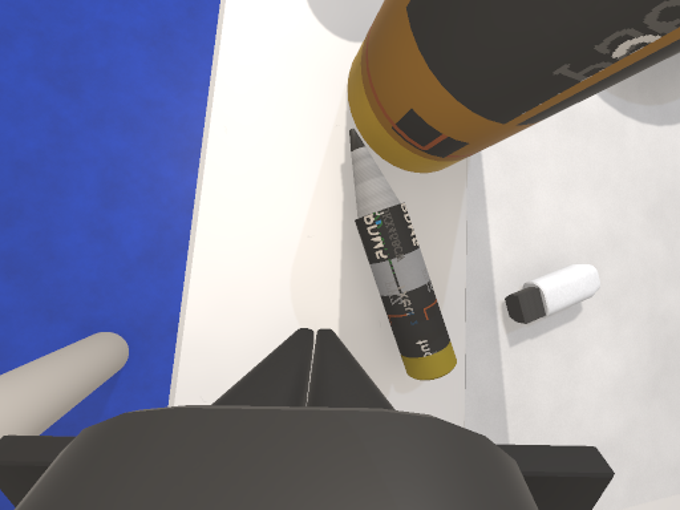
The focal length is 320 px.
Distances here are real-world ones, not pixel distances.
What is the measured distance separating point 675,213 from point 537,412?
0.140 meters

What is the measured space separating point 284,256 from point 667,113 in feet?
0.746

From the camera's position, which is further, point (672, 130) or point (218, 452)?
point (672, 130)

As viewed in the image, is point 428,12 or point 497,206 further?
point 497,206

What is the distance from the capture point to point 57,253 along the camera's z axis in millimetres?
630

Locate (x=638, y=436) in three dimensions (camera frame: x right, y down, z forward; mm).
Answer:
(151, 92, 160)

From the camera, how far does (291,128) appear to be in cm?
11.5

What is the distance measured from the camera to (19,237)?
0.613 meters

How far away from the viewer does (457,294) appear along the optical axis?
0.133 meters

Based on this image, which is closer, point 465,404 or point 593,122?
point 465,404

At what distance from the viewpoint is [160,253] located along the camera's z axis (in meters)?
0.682

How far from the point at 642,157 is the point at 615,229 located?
0.045 m

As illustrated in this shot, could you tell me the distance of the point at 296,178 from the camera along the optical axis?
0.115 metres

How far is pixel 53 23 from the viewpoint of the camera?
644mm

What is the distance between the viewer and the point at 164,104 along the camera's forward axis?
0.697 metres

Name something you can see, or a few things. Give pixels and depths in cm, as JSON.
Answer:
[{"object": "marker", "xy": [400, 271], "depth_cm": 10.6}, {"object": "plug", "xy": [553, 292], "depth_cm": 13.3}]

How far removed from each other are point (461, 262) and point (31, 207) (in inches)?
32.40

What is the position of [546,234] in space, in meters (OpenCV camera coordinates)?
(0.097, -0.010, 0.148)
